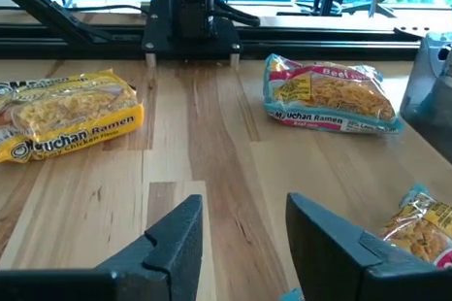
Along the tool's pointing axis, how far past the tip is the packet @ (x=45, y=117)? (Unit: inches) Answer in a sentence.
For the fingertips to be even with the packet @ (x=45, y=117), the arm must advance 6.0 inches.
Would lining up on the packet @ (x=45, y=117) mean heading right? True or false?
False.
